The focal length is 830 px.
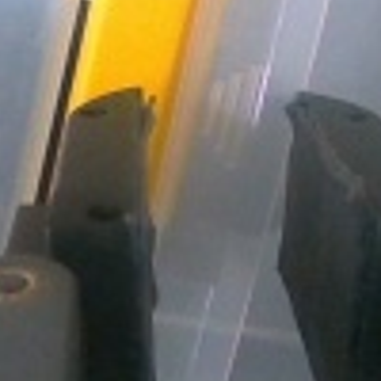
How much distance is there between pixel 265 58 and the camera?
0.316ft

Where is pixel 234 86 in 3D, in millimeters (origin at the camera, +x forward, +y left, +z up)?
(97, -5, 12)

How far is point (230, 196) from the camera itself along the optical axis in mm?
99

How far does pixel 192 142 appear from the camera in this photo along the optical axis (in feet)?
0.322

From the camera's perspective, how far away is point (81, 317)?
3.28 inches

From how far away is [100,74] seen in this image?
9.8cm

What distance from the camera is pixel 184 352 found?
10.1cm

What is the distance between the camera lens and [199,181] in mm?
98

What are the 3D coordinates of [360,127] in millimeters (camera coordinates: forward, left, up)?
(101, -20, 7)

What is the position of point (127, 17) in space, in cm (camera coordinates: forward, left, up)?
(9.7, 0.7, 2.0)

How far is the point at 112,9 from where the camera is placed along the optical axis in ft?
0.316

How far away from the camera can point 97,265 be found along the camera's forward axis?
82mm
